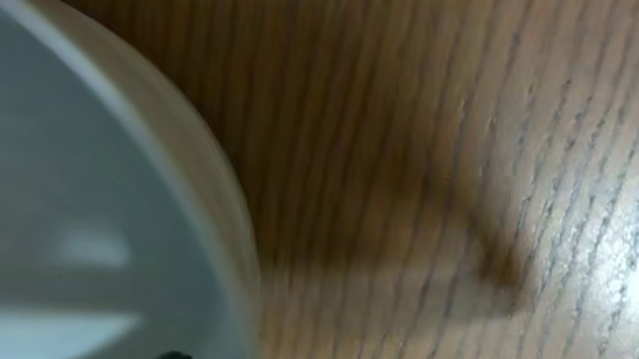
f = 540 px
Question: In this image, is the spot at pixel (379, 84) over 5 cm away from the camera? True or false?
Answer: true

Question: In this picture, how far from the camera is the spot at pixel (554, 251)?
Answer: ~10 cm

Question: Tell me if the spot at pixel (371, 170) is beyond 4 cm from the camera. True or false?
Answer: true

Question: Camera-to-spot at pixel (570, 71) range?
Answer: ~9 cm

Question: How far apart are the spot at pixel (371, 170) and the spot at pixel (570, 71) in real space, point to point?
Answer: ~4 cm

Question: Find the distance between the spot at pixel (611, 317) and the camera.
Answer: ~10 cm

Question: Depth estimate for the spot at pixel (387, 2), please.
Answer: ~9 cm

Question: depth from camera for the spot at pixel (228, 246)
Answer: ~10 cm

